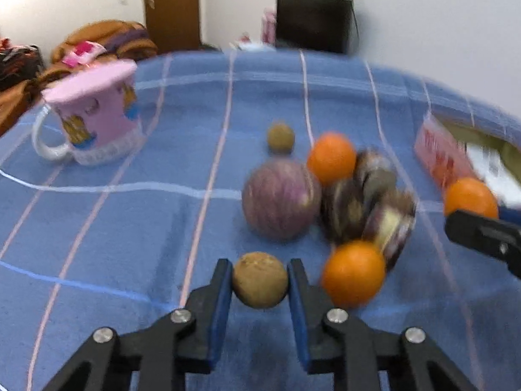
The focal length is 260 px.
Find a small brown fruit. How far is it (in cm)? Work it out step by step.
Location: (260, 280)
Edges: (260, 251), (260, 309)
Span in the image = 309 - 251 = 58 px
True span ≈ 2.5 cm
Depth = focal length × true span / span in the image = 260 × 2.5 / 58 = 11.2 cm
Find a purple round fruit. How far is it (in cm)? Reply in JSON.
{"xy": [281, 200], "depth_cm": 14.3}
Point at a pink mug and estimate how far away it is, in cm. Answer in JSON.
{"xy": [99, 120], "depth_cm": 19.9}
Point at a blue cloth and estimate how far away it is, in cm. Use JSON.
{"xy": [54, 230], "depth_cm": 15.7}
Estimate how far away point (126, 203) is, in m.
0.182
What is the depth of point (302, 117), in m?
0.282
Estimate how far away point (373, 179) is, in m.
0.185
